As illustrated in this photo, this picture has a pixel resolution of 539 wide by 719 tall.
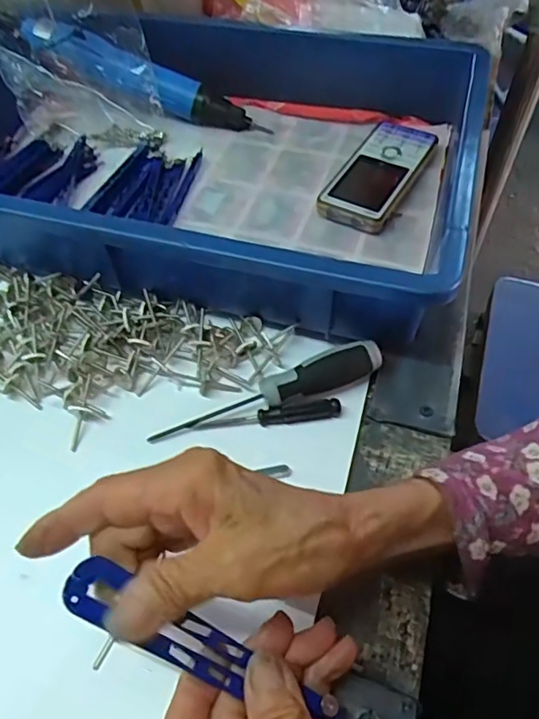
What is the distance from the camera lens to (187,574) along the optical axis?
0.695 feet

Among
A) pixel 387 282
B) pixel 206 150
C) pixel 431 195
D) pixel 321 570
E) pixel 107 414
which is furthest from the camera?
pixel 206 150

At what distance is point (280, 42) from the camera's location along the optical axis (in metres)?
0.512

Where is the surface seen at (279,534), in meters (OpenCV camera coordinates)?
(0.004, 0.066, 0.212)

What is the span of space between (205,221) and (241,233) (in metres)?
0.033

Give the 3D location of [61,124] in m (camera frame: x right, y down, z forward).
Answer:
(-0.191, -0.216, 0.519)

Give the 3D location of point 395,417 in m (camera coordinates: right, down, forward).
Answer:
(0.077, 0.035, 0.343)

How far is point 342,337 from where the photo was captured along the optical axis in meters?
0.375

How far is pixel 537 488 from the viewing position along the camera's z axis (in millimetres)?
255

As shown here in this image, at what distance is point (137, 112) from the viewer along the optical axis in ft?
1.698

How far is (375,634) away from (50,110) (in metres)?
0.501

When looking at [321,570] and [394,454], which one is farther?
[394,454]

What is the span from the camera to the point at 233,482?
0.729ft

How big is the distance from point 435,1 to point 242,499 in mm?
689

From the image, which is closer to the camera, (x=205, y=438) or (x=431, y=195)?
(x=205, y=438)

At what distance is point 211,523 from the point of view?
0.727ft

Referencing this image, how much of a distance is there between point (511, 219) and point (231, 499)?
1.565m

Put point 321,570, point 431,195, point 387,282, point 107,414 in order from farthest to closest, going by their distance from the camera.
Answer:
point 431,195 → point 107,414 → point 387,282 → point 321,570

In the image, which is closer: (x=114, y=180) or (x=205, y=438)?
(x=205, y=438)

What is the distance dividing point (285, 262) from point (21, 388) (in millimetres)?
186

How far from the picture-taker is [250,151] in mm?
511

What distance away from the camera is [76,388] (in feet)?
1.163

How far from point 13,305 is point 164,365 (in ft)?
0.392
